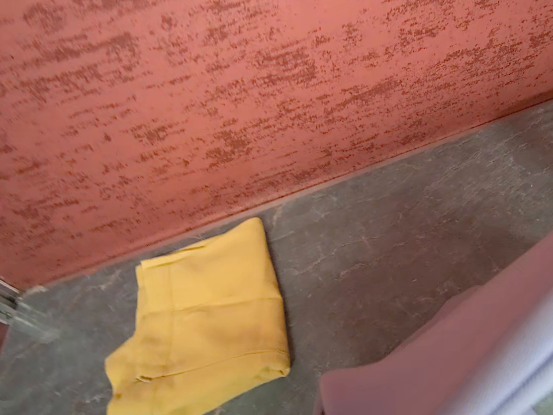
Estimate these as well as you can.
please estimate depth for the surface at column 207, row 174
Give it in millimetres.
It's about 563 millimetres away.
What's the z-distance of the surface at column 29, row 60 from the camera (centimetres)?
Depth: 42.4 centimetres.
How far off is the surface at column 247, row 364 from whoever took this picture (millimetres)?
The camera is 392 millimetres from the surface at column 247, row 364.
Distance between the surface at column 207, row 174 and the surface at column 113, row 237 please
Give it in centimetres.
approx 19.5 centimetres
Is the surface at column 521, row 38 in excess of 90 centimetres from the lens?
no
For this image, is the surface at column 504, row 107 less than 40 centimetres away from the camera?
no
